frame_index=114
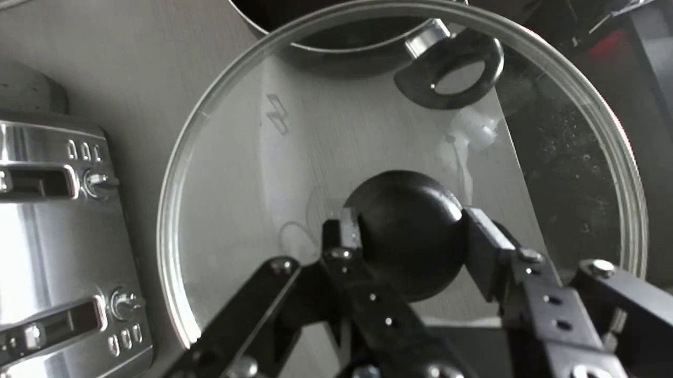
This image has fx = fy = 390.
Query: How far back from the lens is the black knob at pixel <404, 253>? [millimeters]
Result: Looks like 163 mm.
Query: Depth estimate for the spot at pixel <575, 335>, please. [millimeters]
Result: It's 85 mm away.
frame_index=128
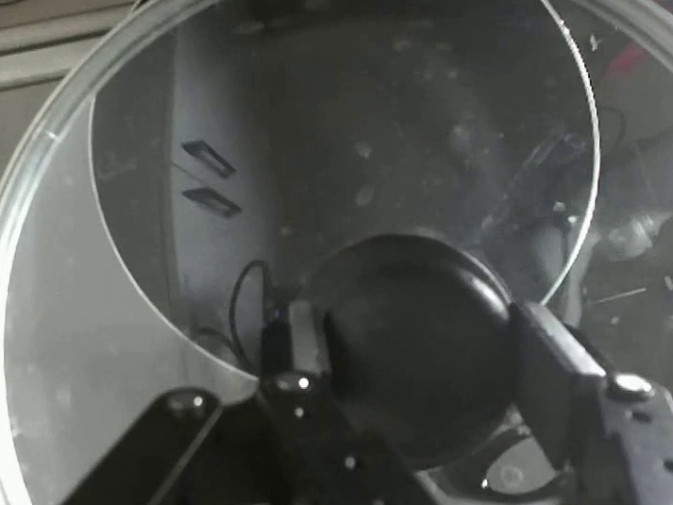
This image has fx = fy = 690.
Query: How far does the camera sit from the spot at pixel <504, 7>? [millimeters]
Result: Estimated at 229 mm.
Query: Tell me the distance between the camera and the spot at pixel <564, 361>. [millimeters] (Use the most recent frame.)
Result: Estimated at 139 mm.
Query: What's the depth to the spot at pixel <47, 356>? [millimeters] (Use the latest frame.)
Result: The spot at pixel <47, 356> sits about 215 mm away.
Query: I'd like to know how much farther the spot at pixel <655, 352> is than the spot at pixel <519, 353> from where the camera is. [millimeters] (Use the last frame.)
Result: About 63 mm further away.
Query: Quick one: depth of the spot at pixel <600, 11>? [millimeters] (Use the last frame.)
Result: Approximately 226 mm.
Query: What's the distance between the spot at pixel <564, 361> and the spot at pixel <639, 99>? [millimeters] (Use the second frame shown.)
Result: About 124 mm.
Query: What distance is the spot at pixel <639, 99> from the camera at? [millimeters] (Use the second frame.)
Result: 228 mm from the camera.
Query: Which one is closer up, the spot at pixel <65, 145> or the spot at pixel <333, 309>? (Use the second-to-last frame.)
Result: The spot at pixel <333, 309>.
